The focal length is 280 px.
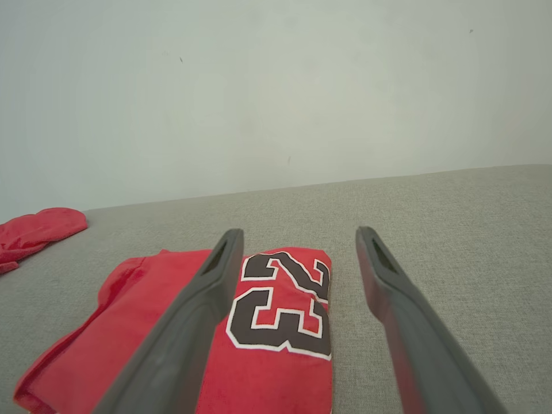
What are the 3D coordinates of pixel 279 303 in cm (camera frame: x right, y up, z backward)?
(0.3, -7.1, -20.9)

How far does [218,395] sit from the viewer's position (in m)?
0.173

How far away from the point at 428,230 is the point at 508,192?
0.471ft

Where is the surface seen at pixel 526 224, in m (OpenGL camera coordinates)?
(0.265, -0.019, -0.269)

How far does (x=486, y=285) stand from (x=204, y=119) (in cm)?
62.8

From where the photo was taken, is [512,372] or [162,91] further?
[162,91]

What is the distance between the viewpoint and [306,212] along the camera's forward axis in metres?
0.388

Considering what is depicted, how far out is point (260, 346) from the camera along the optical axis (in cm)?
19.0

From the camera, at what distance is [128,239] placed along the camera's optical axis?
429 millimetres

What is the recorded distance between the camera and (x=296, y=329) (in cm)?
19.5

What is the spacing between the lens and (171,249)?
37.6cm

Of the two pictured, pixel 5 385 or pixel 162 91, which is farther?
pixel 162 91

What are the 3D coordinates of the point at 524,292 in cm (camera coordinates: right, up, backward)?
(19.8, -6.9, -20.2)

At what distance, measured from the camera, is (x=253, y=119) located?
645 millimetres

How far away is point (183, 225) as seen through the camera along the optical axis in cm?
43.4

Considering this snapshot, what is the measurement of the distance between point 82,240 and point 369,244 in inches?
19.61

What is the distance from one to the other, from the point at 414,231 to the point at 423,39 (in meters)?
0.418

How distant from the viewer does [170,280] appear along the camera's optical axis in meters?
0.256

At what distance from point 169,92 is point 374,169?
495mm

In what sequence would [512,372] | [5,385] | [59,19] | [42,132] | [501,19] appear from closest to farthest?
1. [512,372]
2. [5,385]
3. [501,19]
4. [59,19]
5. [42,132]

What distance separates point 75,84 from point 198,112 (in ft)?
1.013

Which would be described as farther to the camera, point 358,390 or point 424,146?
point 424,146

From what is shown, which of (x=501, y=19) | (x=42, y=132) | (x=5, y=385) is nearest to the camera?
(x=5, y=385)
